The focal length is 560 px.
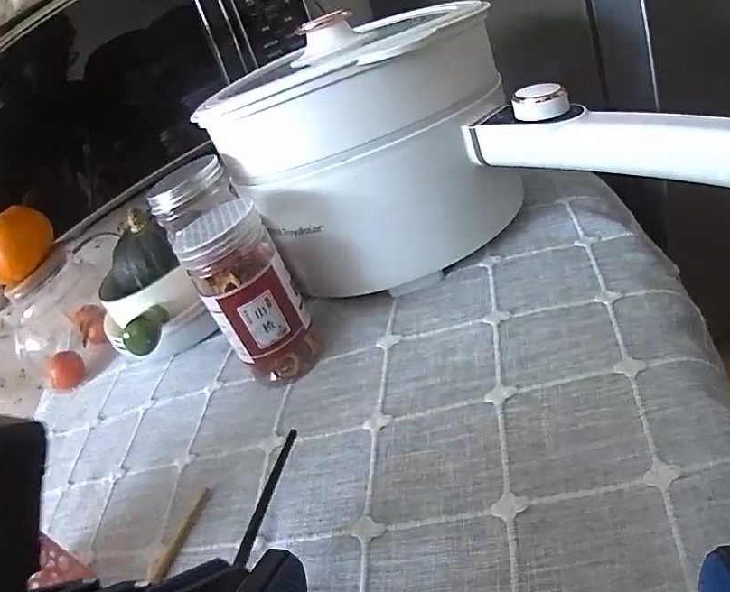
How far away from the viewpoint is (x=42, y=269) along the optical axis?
492mm

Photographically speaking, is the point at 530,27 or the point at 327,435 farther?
the point at 530,27

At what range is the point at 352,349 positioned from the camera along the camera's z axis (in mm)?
378

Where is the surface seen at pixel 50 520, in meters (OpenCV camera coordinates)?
(-0.265, 0.158, 0.372)

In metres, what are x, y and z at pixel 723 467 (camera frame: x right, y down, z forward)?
(0.154, 0.071, 0.196)

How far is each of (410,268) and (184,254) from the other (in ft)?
0.511

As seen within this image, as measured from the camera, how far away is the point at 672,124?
0.855ft

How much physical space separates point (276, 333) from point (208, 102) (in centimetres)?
19.9

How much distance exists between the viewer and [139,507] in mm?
339

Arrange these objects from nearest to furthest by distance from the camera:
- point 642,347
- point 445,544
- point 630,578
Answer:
point 630,578 → point 445,544 → point 642,347

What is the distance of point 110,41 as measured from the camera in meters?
0.528

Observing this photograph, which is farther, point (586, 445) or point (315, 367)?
point (315, 367)

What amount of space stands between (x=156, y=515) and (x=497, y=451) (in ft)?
0.735

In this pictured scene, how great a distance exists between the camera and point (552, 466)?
239 mm

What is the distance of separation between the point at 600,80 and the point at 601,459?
39.0 centimetres

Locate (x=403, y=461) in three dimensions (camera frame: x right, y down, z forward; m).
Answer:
(0.019, 0.086, 0.281)

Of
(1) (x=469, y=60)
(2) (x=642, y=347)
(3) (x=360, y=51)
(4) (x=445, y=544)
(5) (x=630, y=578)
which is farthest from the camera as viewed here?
(1) (x=469, y=60)

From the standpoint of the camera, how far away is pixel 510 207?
1.343 feet

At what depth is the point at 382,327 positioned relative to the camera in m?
0.383

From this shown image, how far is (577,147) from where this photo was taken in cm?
30.1

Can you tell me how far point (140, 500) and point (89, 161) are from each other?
407 millimetres

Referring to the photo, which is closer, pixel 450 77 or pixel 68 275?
pixel 450 77

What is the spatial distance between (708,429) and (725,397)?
0.087 ft
